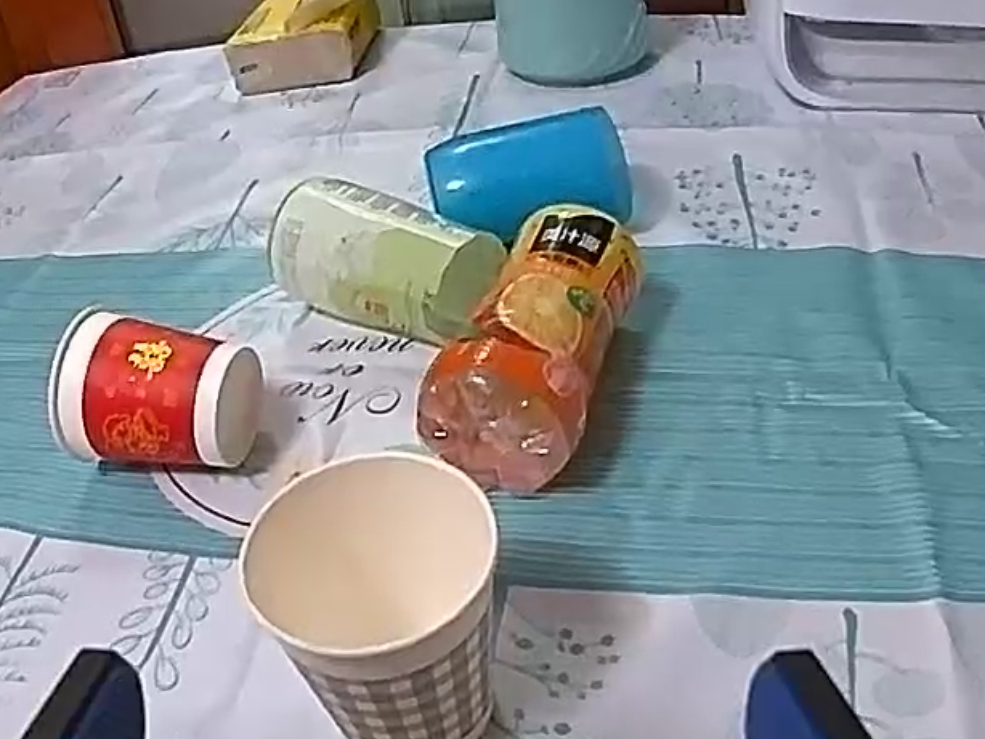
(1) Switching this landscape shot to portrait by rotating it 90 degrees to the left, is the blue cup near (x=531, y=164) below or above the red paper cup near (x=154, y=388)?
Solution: Above
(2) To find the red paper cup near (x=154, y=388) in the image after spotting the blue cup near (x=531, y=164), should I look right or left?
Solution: Left
